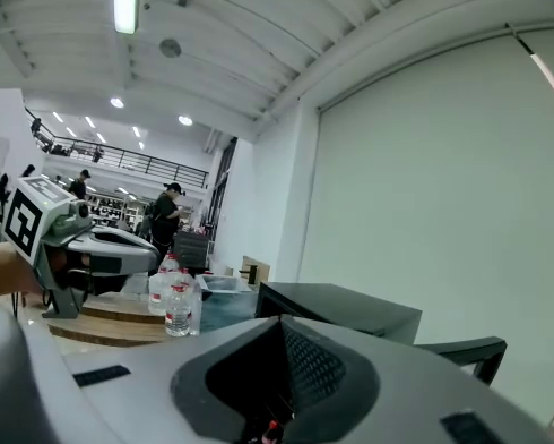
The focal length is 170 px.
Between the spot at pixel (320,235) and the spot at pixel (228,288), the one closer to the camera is the spot at pixel (320,235).
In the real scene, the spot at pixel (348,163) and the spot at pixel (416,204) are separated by 56.4 cm, point to point.
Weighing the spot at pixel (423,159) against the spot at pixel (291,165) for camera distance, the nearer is the spot at pixel (423,159).
